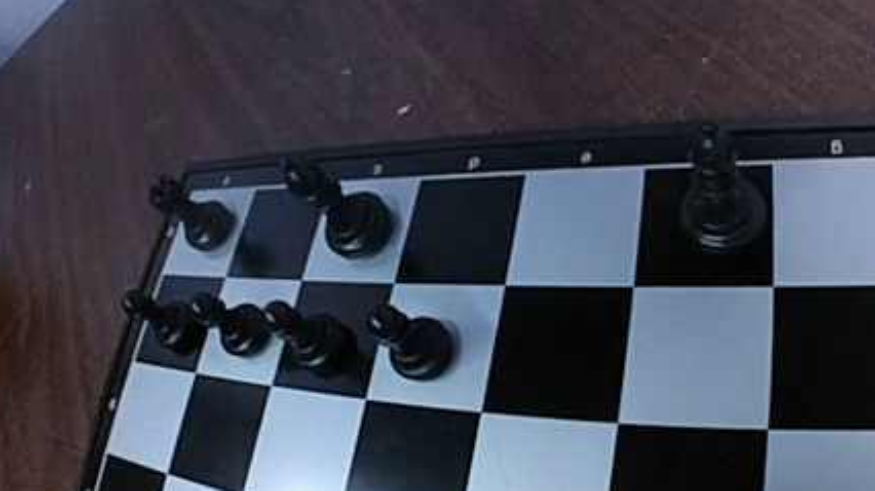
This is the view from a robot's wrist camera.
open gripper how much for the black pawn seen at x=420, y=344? 1.4 cm.
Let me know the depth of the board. 12.4 cm.
